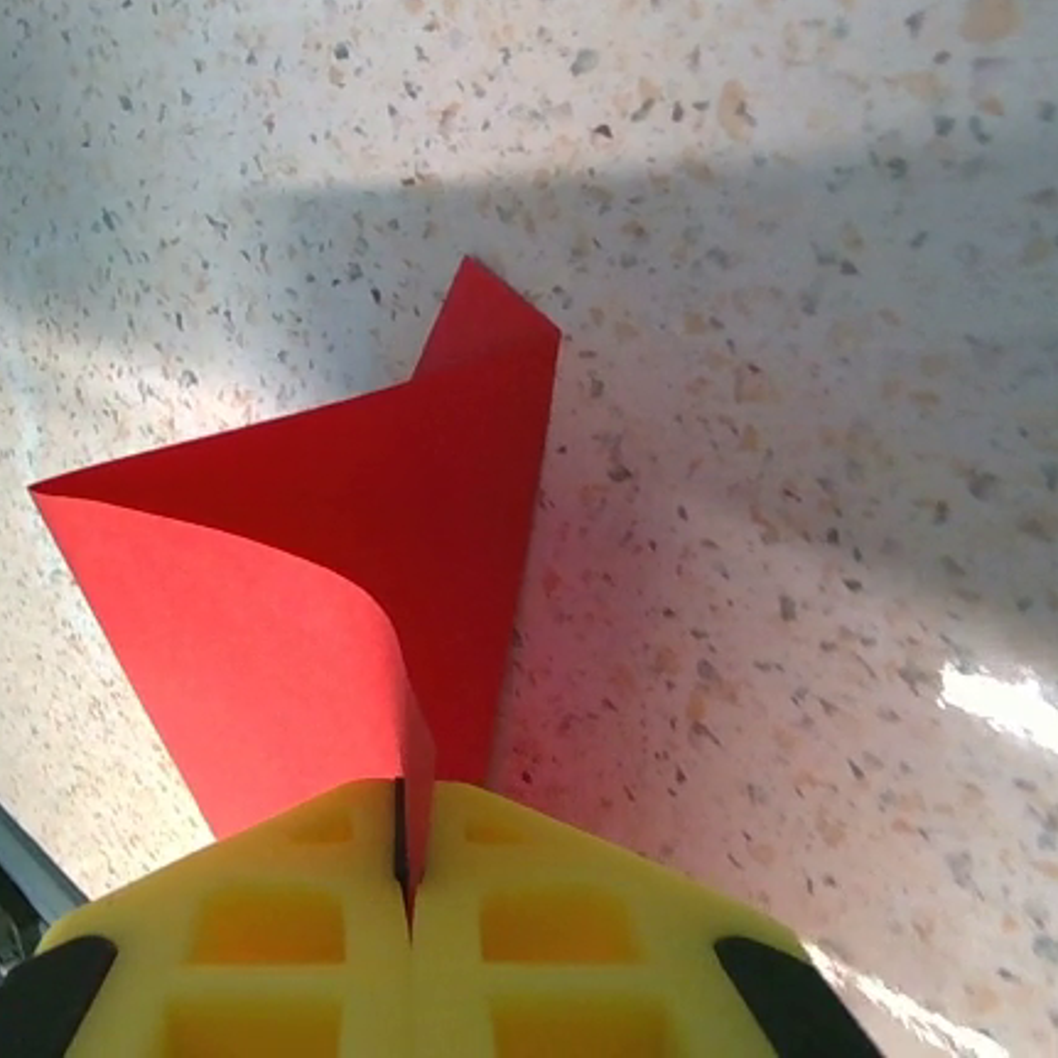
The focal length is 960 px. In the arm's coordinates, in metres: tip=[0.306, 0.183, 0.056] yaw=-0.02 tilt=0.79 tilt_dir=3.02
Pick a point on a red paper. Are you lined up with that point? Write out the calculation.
Red paper: at (300, 580)
Going straight down, the gripper lands at: (684, 637)
Error right in the image ~ -0.029 m
Error up in the image ~ 0.013 m
Image right, in the arm's axes = (cos(yaw), sin(yaw)) = (cos(-0.02), sin(-0.02)) = (1.000, -0.020)
Image up, in the arm's axes = (-sin(yaw), cos(yaw)) = (0.020, 1.000)
Move = error right * image right + error up * image up = -0.029 * (1.000, -0.020) + 0.013 * (0.020, 1.000) = (-0.029, 0.014) m
New position = tip + move = (0.306, 0.183) + (-0.029, 0.014) = (0.277, 0.197) m
Distance to move = sqrt((-0.029)**2 + 0.014**2) = 0.032 m
Lined up (within 0.02 m)? 0.032 >= 0.02, so no
